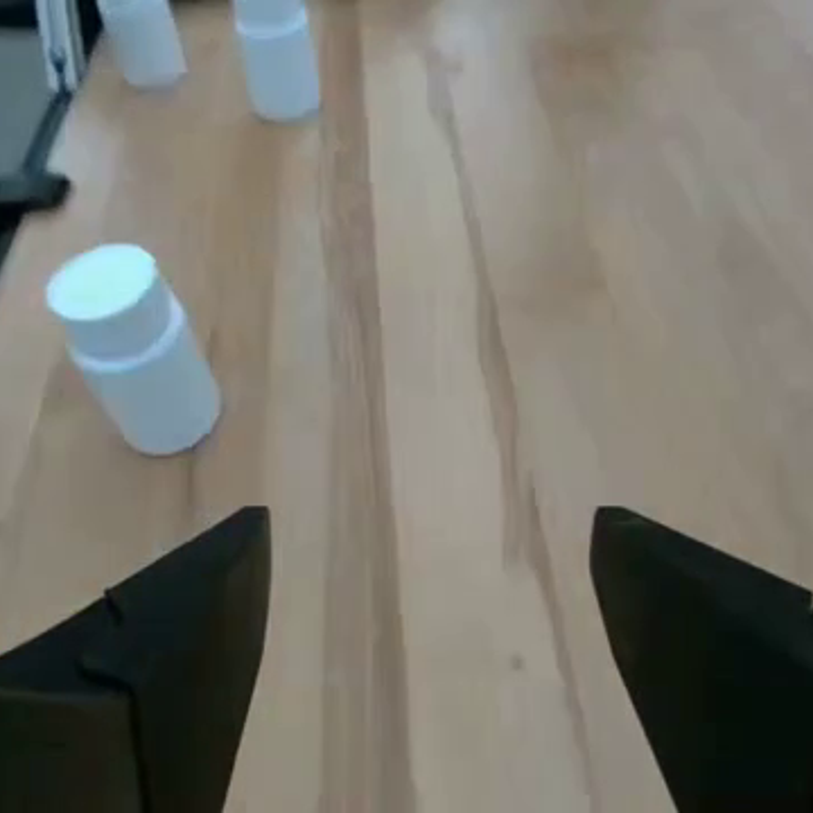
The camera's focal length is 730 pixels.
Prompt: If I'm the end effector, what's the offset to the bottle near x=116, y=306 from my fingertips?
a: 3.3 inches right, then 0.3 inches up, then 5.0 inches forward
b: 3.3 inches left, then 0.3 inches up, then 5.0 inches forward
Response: b

